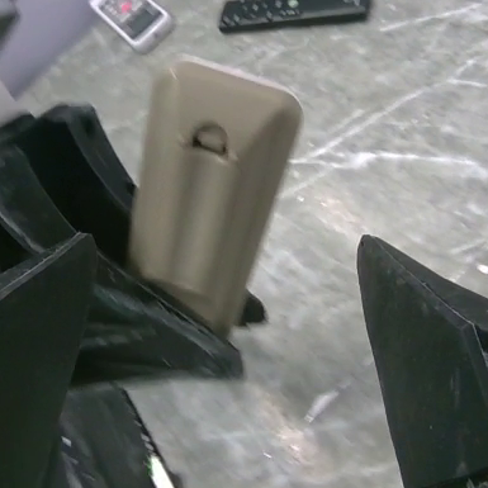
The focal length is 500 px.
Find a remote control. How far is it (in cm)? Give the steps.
Pixel: (339, 4)
Edge pixels: (220, 19), (371, 0)
Size in pixels = √((371 − 220)² + (19 − 0)²) = 152 px
Actual size ≈ 15.3 cm
Depth = focal length × actual size / size in pixels = 500 × 15.3 / 152 = 50.3 cm
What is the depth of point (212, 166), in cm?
15.6
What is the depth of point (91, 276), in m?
0.146
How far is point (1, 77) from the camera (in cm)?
63.2
